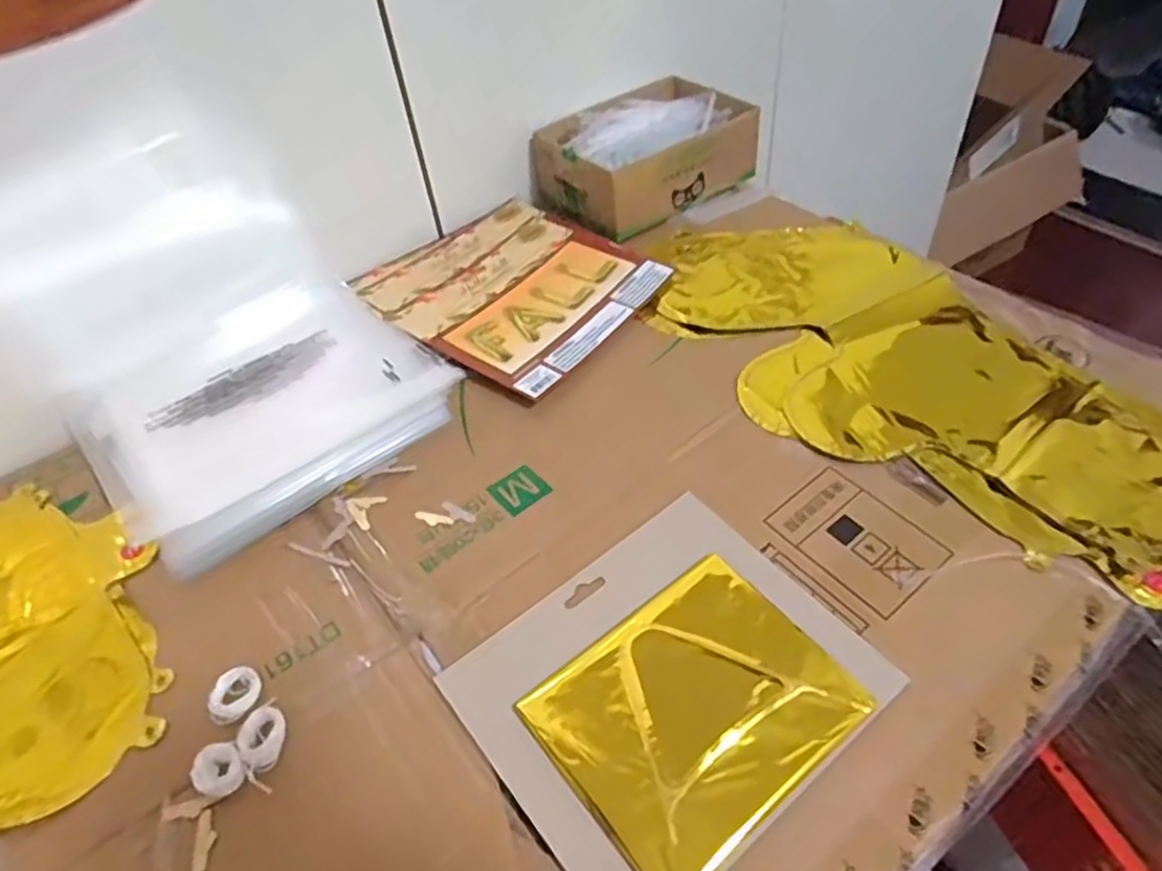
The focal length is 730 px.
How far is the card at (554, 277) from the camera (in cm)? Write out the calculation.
Edges: (429, 343), (671, 271)
True size: about 21.0 cm
Size in the image = sqrt((671 - 429)^2 + (343 - 271)^2) = 252 px
Depth = focal length * true size / size in the image = 730 * 21.0 / 252 = 60.8 cm
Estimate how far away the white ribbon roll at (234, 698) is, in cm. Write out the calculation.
Edges: (234, 667), (233, 722)
True size: about 3.0 cm
Size in the image = sqrt((234 - 233)^2 + (722 - 667)^2) = 55 px
Depth = focal length * true size / size in the image = 730 * 3.0 / 55 = 39.8 cm
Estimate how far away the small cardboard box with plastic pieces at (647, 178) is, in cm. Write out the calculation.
Edges: (540, 201), (760, 110)
True size: about 23.3 cm
Size in the image = sqrt((760 - 540)^2 + (201 - 110)^2) = 238 px
Depth = focal length * true size / size in the image = 730 * 23.3 / 238 = 71.5 cm
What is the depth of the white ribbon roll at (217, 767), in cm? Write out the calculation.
Edges: (219, 742), (219, 800)
True size: about 2.9 cm
Size in the image = 800 - 742 = 58 px
Depth = focal length * true size / size in the image = 730 * 2.9 / 58 = 36.5 cm
